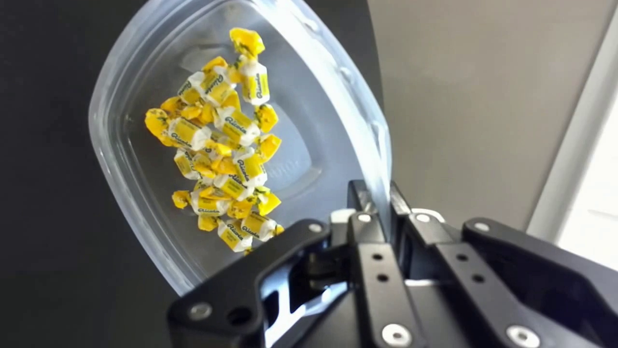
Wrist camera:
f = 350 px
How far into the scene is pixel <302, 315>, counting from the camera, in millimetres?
117 millimetres
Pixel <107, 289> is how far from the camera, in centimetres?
29.0 centimetres
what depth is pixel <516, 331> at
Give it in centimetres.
7.0 centimetres
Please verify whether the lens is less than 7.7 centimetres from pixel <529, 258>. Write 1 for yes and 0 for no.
0
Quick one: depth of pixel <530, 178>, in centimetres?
48.6 centimetres
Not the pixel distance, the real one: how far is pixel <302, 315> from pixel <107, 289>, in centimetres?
24.2 centimetres
